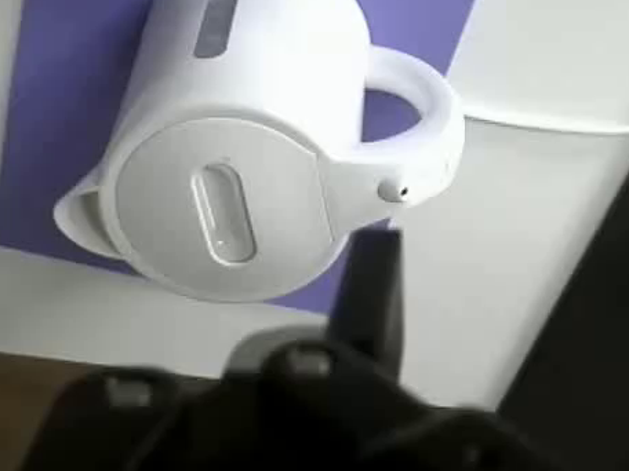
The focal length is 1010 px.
measured depth of pixel (524,343): 783 mm
viewer distance to the small round knob @ (391,189): 494 mm
pixel (0,88) z distance from camera: 672 mm
nearest pick (pixel (389,163), pixel (483,389)): pixel (389,163)
farther of pixel (135,313) and pixel (509,43): pixel (135,313)
